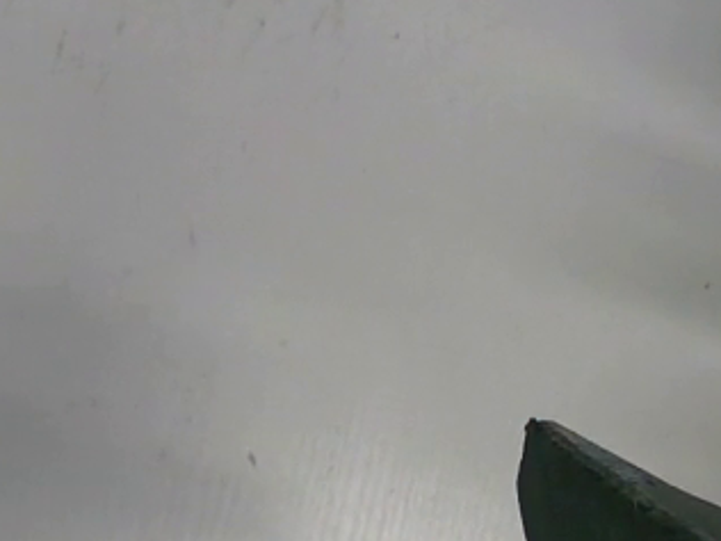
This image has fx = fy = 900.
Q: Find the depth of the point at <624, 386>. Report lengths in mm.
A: 386 mm
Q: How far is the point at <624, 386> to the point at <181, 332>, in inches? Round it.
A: 7 in
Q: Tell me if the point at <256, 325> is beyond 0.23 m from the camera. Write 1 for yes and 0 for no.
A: 1
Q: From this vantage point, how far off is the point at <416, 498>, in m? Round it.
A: 0.36 m
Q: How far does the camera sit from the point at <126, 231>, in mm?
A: 354 mm
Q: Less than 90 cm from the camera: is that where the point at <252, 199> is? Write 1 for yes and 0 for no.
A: 1
